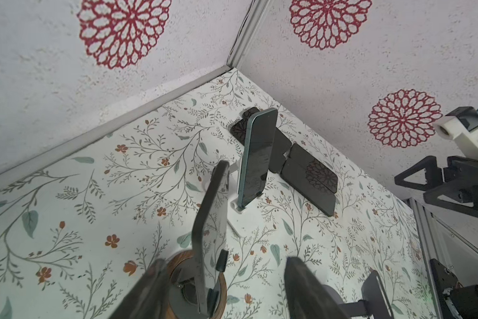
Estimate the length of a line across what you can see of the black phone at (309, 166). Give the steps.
True span ≈ 15.1 cm
Endpoints: (290, 151), (337, 188)
Apparent span = sqrt((337 - 290)^2 + (188 - 151)^2) = 60 px
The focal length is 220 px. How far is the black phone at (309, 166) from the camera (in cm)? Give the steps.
Distance = focal length * true span / apparent span = 220 * 15.1 / 60 = 55.4 cm
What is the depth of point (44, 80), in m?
0.287
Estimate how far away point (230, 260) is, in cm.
34.2
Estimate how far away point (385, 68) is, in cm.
61.1
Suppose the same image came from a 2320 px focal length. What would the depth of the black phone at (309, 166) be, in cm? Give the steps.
Distance = focal length * true span / apparent span = 2320 * 15.1 / 60 = 583.9 cm
